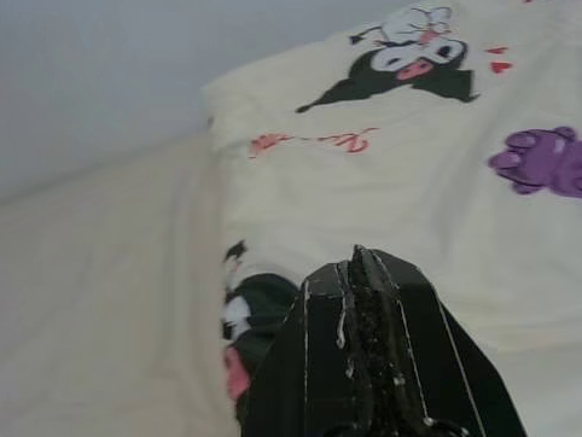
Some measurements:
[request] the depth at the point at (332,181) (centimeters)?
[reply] Looks like 42.5 cm.
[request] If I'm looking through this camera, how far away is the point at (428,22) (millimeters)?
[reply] The camera is 631 mm from the point at (428,22).
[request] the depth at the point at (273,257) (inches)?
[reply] Close to 14.3 in.
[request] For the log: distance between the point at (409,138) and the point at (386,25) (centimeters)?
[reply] About 28.9 cm apart.
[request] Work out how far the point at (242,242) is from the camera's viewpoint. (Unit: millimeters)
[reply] Approximately 407 mm.
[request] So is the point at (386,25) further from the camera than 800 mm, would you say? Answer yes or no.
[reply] no
